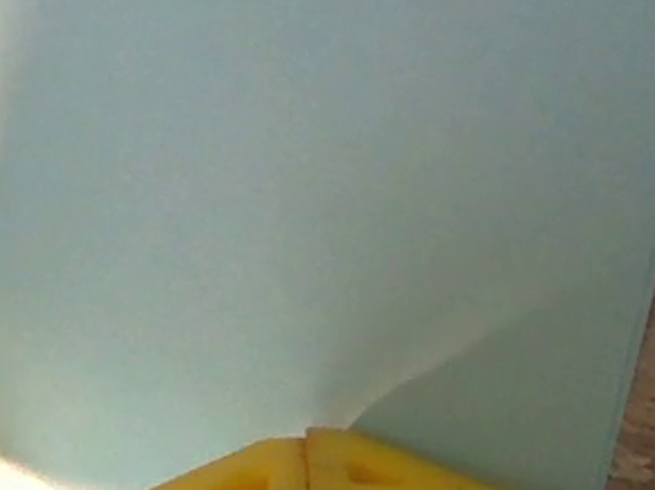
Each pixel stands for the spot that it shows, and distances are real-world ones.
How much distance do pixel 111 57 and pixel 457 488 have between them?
0.202 feet

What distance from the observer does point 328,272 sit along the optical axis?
0.297 ft

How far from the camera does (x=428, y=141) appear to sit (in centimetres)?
7.9

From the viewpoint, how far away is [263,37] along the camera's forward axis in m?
0.088

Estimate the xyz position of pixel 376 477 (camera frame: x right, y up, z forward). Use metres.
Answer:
(0.004, -0.021, 0.084)

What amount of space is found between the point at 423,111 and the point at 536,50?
0.040 feet

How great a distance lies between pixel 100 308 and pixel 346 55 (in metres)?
0.054

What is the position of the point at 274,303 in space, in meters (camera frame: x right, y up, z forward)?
(-0.006, -0.006, 0.096)

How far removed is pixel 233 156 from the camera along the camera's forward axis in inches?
3.72

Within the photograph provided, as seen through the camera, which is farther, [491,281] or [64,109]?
[64,109]

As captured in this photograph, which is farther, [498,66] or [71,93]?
[71,93]

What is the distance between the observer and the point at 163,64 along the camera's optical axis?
0.098m

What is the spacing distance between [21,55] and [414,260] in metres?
0.063

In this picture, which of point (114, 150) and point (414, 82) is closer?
point (414, 82)

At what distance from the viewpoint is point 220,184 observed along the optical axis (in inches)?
3.81

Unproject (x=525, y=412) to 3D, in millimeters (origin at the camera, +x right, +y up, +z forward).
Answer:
(17, -15, 81)

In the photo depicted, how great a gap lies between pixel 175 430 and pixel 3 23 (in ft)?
0.191

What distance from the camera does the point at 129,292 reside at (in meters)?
0.112

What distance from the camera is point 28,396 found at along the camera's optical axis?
0.134 m

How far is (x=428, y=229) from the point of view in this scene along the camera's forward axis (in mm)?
82

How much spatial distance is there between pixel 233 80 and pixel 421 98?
0.023m
